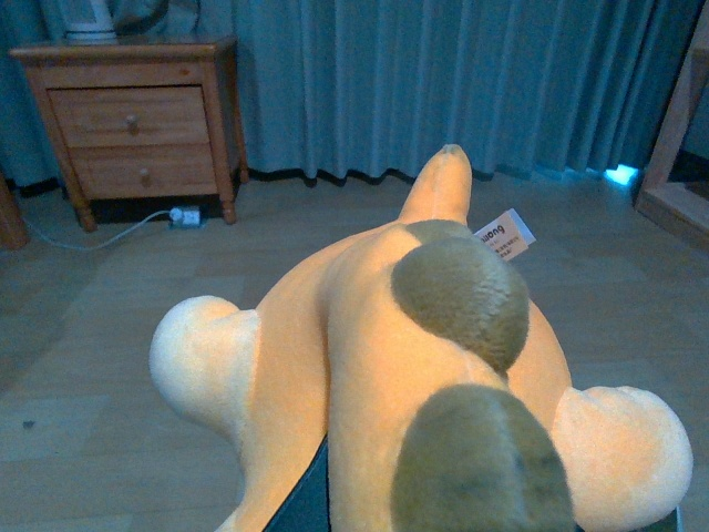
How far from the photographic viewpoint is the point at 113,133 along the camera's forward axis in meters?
1.116

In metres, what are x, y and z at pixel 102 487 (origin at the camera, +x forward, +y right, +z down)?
(0.638, -0.368, 0.317)

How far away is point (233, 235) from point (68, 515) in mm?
811

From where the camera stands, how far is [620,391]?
147 millimetres

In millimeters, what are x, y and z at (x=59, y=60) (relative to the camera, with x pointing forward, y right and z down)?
(1020, -689, -491)

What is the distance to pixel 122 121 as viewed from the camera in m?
1.104

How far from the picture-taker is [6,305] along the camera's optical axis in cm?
103.1

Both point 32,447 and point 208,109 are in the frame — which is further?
point 208,109

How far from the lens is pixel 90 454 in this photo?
26.65 inches

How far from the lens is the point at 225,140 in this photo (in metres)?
1.154

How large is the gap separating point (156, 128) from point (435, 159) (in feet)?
3.633

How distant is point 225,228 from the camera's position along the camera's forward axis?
4.317 feet

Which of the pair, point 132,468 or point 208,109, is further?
point 208,109

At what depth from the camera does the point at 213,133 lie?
44.14 inches

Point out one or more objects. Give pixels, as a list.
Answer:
- raised orange plush toy (376, 333)

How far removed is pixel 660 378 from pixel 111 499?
3.056 ft

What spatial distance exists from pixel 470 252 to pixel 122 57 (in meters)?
1.210

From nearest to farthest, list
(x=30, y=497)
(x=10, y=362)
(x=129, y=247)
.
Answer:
(x=30, y=497) < (x=10, y=362) < (x=129, y=247)
